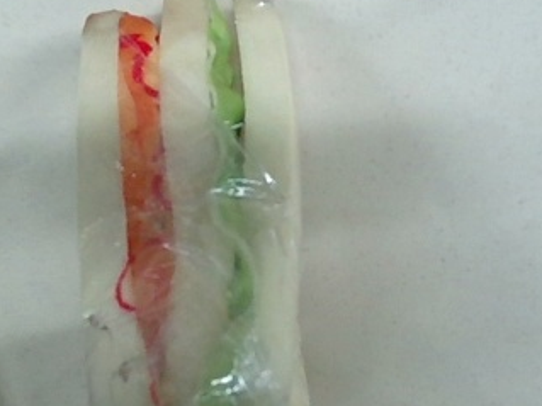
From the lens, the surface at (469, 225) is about 19.2 cm away.
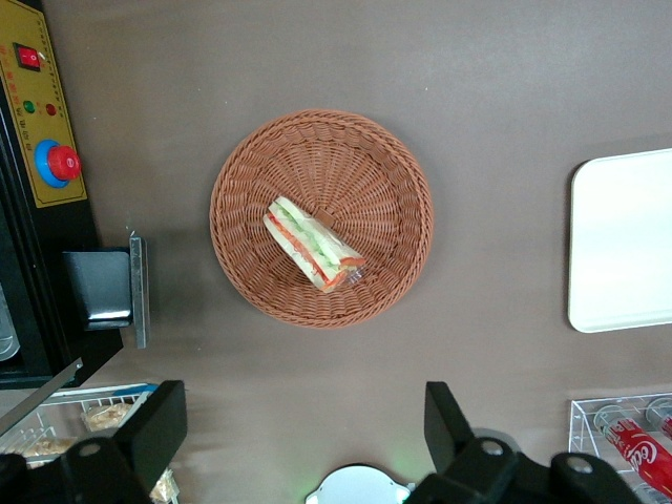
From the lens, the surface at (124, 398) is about 66.7 cm away.
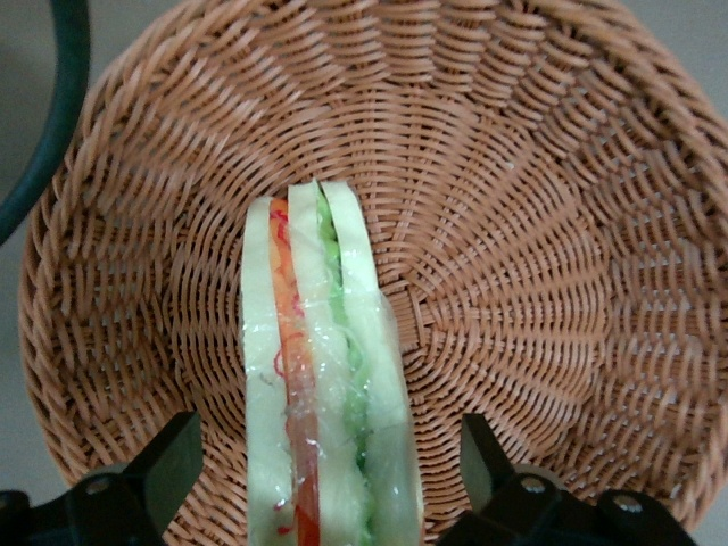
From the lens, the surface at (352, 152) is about 20.2 cm away.
